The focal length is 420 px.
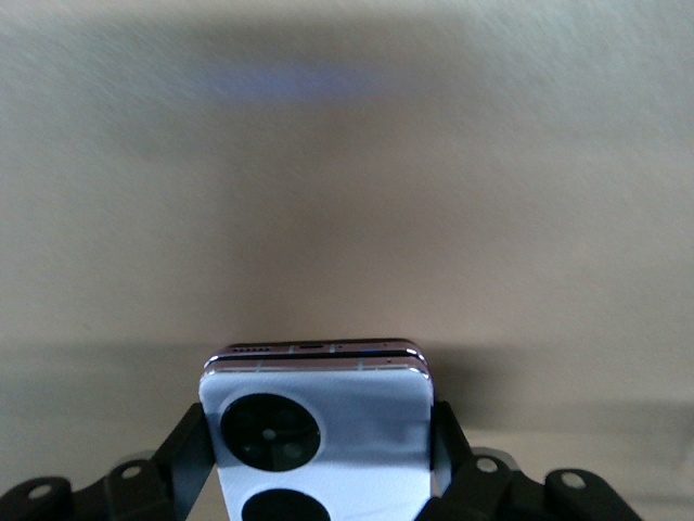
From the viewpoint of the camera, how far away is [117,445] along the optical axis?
0.548 ft

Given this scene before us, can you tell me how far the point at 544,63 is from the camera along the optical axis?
97 millimetres

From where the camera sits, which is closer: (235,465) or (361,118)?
(361,118)

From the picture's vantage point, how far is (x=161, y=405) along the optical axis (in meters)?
0.15

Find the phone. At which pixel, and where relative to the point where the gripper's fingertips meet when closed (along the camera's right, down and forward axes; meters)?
(347, 405), offset (0.010, -0.016, -0.036)

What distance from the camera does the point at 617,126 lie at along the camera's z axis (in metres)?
0.10

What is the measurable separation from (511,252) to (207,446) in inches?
4.57

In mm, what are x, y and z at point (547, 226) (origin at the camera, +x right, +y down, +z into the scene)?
(54, -10, 114)

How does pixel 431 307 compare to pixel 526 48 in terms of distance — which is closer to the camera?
pixel 526 48

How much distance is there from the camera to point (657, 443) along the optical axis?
0.472ft

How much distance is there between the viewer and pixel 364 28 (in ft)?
0.32

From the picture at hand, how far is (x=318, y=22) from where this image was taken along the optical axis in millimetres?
97

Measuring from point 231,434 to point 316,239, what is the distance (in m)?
0.07

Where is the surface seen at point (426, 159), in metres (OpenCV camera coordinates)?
(0.020, -0.027, 0.109)

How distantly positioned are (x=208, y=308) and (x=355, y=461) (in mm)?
68

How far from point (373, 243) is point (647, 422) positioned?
0.11 metres

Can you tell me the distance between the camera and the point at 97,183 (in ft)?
0.39
